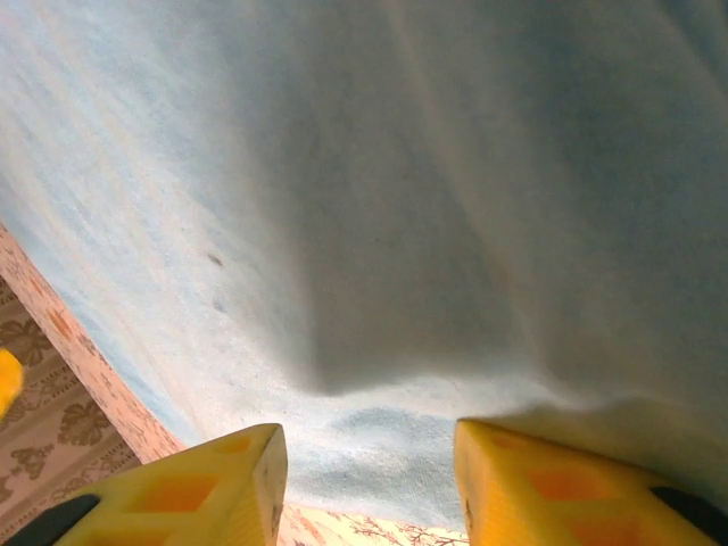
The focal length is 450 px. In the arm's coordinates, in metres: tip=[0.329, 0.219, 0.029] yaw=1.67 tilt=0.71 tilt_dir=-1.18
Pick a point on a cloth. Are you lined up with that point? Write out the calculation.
Cloth: at (360, 224)
Going straight down, the gripper lands at: (413, 396)
Error right in the image ≈ -0.015 m
Error up in the image ≈ 0.040 m
Image right, in the arm's axes = (cos(yaw), sin(yaw)) = (cos(1.67), sin(1.67)) = (-0.099, 0.995)
Image up, in the arm's axes = (-sin(yaw), cos(yaw)) = (-0.995, -0.099)
Move = error right × image right + error up × image up = -0.015 × (-0.099, 0.995) + 0.040 × (-0.995, -0.099) = (-0.038, -0.019) m
Target = tip + move = (0.329, 0.219) + (-0.038, -0.019) = (0.291, 0.200) m
Length of the move = √((-0.038)² + (-0.019)²) = 0.042 m
Lined up (within 0.02 m)? 0.042 ≥ 0.02, so no
